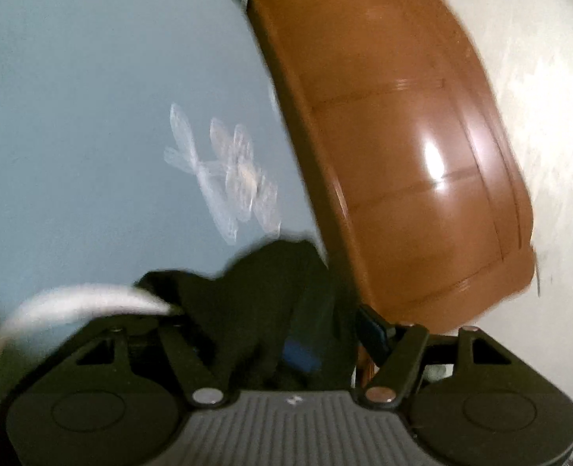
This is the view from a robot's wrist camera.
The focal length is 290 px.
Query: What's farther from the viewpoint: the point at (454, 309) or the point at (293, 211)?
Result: the point at (454, 309)
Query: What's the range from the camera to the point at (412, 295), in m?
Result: 0.645m
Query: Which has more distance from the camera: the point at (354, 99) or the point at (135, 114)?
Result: the point at (354, 99)
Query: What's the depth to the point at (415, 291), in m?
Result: 0.644m
